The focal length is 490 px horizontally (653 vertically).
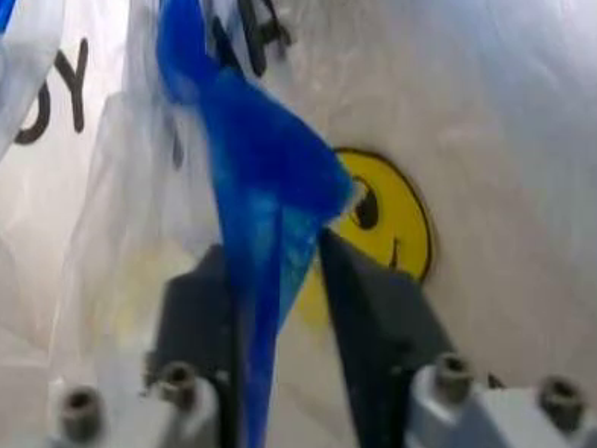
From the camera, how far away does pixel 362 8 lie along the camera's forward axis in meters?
0.190

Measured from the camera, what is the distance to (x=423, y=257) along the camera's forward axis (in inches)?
8.13

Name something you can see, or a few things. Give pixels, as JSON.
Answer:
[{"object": "bag", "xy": [254, 179]}]

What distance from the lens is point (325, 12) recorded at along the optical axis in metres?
0.198

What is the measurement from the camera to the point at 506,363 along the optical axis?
19.4 cm

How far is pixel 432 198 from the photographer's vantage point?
193mm

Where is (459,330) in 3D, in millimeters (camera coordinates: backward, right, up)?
(-202, 62, -32)

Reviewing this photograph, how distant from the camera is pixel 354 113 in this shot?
8.20 inches

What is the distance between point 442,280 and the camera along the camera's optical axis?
7.95 inches

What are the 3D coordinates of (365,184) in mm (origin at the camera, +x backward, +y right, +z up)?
(-219, 28, 12)

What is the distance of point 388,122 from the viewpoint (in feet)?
0.637
